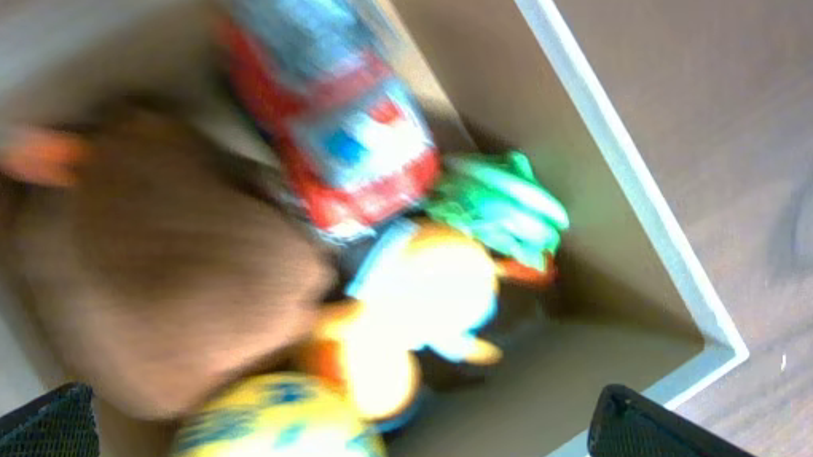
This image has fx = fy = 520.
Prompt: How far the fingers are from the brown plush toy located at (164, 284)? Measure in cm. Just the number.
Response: 9.3

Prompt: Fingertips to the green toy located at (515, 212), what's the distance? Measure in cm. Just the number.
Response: 13.9

